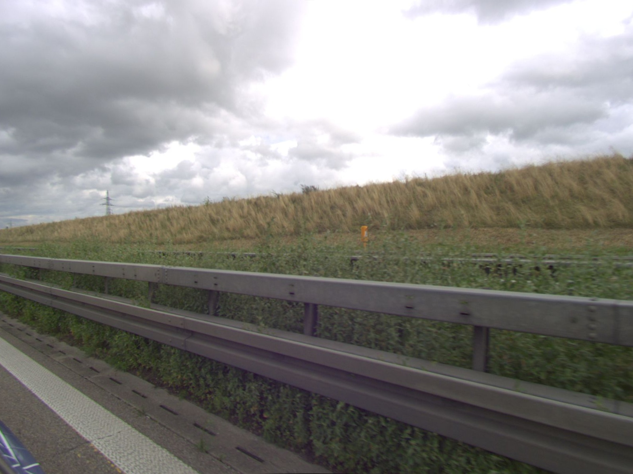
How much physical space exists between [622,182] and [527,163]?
631 cm

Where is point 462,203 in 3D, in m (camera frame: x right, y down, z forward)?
(9.32, -2.10, 25.31)

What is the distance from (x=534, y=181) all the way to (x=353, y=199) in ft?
40.7

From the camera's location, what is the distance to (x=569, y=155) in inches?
968

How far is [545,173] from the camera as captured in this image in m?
23.8

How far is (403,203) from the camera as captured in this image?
2828 cm

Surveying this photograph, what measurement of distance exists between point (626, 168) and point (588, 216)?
201 inches

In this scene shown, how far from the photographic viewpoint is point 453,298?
7.24 ft

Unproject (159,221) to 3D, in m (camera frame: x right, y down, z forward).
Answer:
(-20.87, -2.09, 52.12)

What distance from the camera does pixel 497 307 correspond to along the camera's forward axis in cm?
205

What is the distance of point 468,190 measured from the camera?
86.9ft

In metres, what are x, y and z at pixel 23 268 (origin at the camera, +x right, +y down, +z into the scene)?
(-6.94, 0.72, 9.25)

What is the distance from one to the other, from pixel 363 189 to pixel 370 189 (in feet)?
2.06

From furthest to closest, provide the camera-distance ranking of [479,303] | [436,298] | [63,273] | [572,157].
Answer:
[572,157], [63,273], [436,298], [479,303]

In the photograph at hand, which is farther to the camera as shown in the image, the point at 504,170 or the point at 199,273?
the point at 504,170

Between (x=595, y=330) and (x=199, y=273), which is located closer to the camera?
(x=595, y=330)

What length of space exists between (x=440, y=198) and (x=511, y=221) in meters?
5.87

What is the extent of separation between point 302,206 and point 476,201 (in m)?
15.3

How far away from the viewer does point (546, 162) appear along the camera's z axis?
25400mm

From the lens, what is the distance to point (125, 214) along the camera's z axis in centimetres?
6531

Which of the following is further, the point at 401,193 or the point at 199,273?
the point at 401,193

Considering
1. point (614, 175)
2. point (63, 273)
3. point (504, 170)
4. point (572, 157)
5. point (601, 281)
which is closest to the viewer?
point (601, 281)

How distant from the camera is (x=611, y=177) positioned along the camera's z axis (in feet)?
69.8
